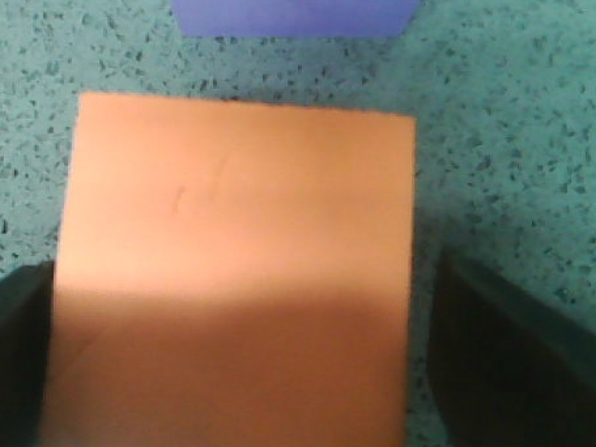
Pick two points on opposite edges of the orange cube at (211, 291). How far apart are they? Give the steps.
Actual span ≈ 5.9 cm
Opposite edges: (54, 279), (408, 306)
Span in pixels = sqrt((408 - 54)^2 + (306 - 279)^2) = 355 px
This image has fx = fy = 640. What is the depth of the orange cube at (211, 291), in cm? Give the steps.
Distance = focal length * actual span / span in pixels = 640 * 5.9 / 355 = 10.6 cm
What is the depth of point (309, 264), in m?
0.11
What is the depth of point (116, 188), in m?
0.11
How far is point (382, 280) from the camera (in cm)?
10.7
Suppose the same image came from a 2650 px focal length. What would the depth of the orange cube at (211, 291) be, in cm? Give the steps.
Distance = focal length * actual span / span in pixels = 2650 * 5.9 / 355 = 44.0 cm
